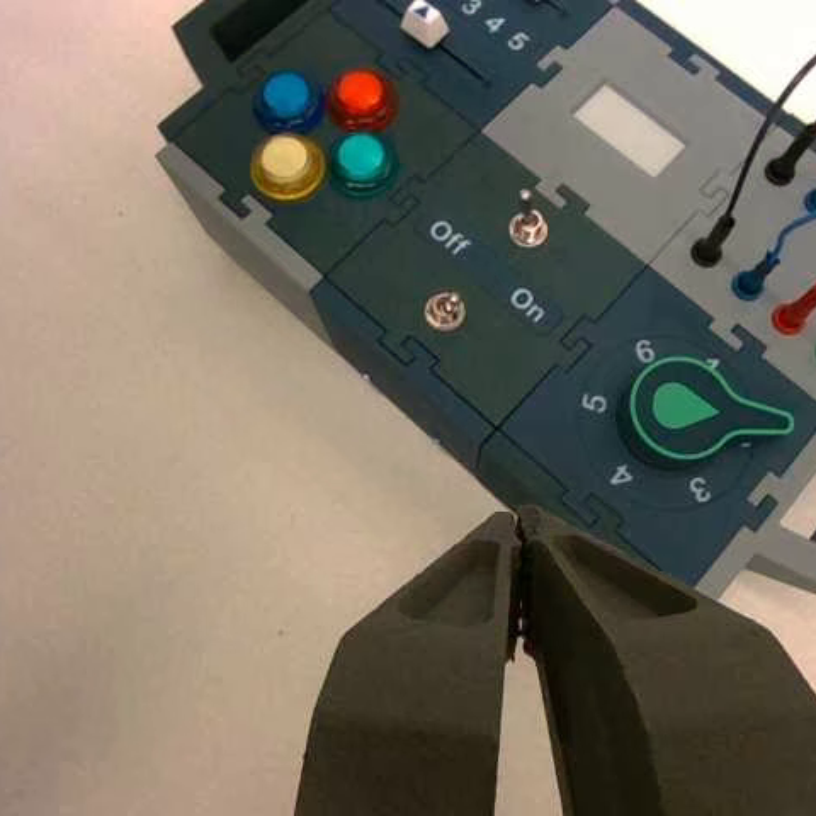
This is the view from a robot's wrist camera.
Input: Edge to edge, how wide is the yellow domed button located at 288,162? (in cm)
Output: around 3 cm
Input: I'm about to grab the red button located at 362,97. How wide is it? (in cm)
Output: around 3 cm
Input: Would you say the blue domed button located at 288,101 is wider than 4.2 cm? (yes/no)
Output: no
